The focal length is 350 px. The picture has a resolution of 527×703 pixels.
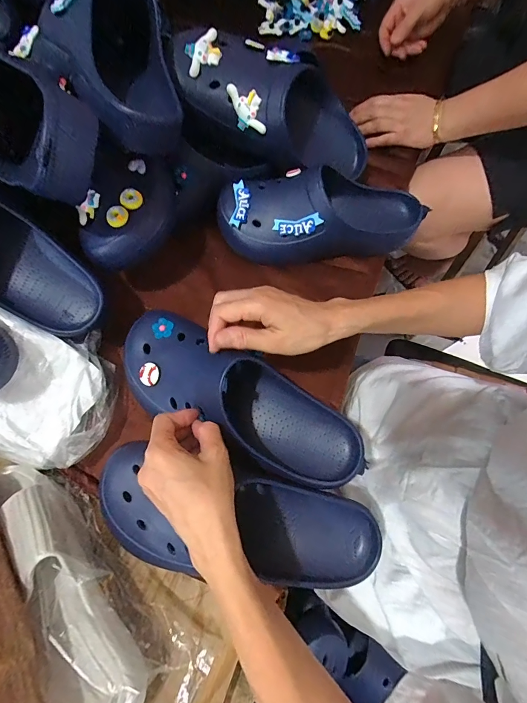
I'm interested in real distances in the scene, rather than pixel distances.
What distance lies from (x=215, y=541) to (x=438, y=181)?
634 mm

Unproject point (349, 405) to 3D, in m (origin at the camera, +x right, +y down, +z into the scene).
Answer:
(0.137, 0.087, 0.556)

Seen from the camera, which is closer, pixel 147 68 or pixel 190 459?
pixel 190 459

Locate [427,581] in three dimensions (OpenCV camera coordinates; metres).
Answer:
(0.180, 0.252, 0.380)

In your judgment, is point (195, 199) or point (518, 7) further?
point (518, 7)

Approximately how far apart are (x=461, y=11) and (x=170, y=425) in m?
0.821

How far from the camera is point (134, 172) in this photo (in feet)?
1.322

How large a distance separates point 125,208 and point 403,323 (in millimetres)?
333

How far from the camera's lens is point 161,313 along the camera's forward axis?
421 mm

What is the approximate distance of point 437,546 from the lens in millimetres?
379

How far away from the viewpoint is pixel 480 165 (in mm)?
587

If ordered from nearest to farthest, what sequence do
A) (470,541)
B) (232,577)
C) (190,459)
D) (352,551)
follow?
(232,577) < (190,459) < (470,541) < (352,551)

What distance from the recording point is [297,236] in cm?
45.6

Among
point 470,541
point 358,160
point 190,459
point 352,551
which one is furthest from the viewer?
point 358,160

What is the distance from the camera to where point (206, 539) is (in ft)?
0.848

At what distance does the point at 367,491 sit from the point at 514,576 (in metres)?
0.223

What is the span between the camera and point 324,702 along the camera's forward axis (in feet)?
0.820

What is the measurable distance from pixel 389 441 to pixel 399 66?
0.675m

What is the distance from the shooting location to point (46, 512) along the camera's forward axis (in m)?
0.340

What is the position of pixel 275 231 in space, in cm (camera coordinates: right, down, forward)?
(1.6, -15.9, 45.8)

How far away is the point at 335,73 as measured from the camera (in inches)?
27.12

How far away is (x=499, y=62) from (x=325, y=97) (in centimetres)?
55.5

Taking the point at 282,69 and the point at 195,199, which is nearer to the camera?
the point at 282,69
